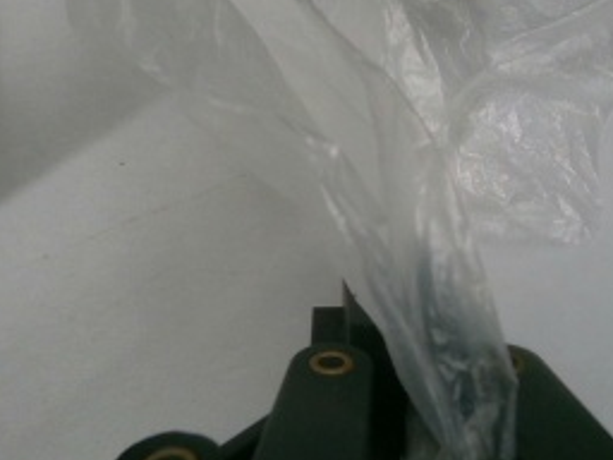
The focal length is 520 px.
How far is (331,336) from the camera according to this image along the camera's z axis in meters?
0.084

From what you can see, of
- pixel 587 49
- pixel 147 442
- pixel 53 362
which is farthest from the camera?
pixel 587 49

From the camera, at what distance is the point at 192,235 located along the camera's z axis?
11.8 centimetres

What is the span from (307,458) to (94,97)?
0.363 feet

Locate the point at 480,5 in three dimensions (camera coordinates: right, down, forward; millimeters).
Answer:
(48, -62, 144)

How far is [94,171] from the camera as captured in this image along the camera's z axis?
12.4 cm

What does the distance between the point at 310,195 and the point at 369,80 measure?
30mm

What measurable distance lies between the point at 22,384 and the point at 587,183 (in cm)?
13.0

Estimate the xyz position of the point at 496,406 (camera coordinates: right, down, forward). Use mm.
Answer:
(25, 23, 66)

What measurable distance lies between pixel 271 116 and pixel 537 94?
0.076 meters

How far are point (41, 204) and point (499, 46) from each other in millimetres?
121

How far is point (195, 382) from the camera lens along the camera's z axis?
103 millimetres

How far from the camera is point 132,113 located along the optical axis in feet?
0.433

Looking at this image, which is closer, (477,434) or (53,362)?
(477,434)

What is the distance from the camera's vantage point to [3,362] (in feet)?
0.332

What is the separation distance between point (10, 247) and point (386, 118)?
0.083 meters

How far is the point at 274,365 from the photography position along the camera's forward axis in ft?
0.347

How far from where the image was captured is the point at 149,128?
0.131 meters

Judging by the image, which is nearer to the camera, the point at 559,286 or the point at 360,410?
the point at 360,410

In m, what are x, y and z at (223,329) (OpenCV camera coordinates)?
(-0.017, 0.021, 0.109)

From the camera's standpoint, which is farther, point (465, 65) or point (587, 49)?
point (587, 49)

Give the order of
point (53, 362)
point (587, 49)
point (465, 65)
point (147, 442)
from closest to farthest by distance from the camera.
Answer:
1. point (147, 442)
2. point (53, 362)
3. point (465, 65)
4. point (587, 49)

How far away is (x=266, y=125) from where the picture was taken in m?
0.104
